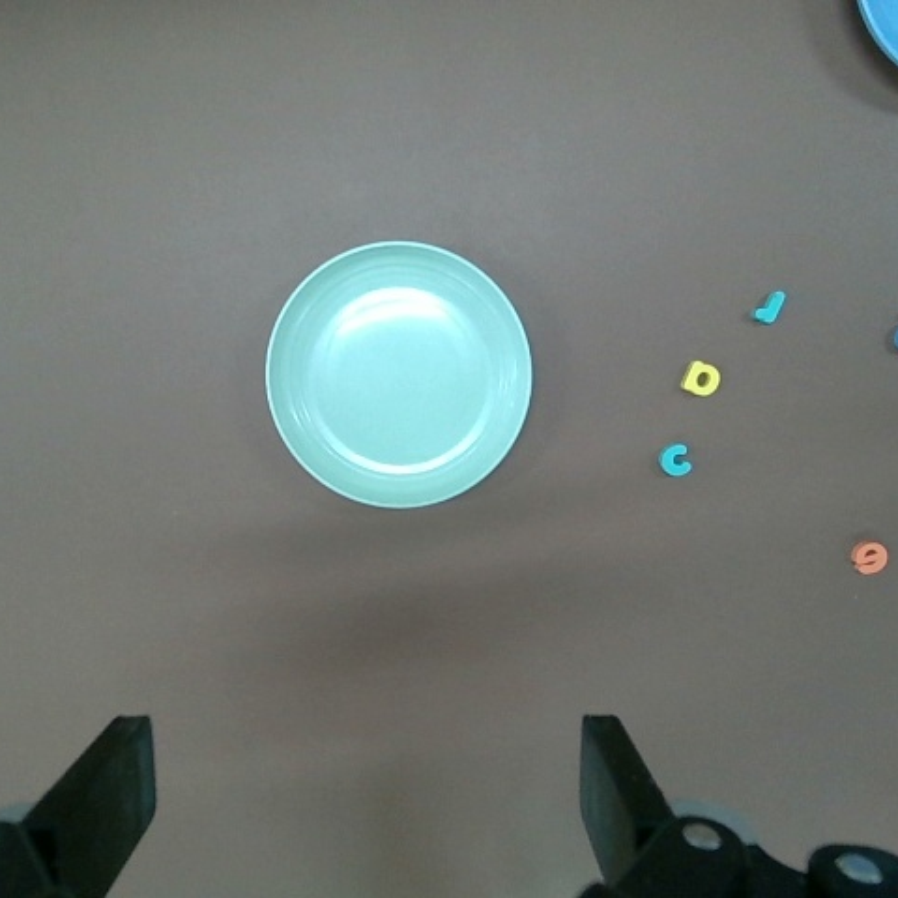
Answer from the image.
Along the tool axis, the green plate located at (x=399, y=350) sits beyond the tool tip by 15.8 inches.
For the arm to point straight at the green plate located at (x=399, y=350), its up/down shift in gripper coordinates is 4.3 inches up.
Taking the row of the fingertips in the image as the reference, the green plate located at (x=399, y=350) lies above it.
